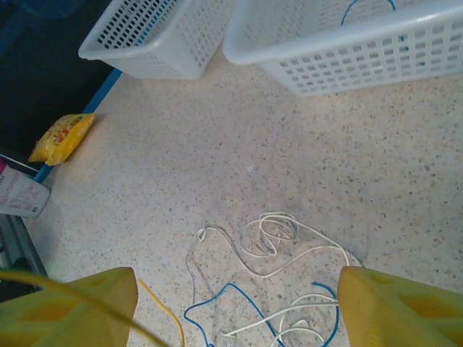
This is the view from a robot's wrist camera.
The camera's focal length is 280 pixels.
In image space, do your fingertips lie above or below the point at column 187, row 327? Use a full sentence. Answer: In the image, the fingertips are above the point at column 187, row 327.
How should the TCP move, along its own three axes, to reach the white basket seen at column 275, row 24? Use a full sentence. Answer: Reaching the white basket seen at column 275, row 24 means the fingers travel 1.8 in right, 3.4 in up and 11.4 in forward.
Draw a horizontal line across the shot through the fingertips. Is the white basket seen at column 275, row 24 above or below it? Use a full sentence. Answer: The white basket seen at column 275, row 24 appears above the fingertips in the shot.
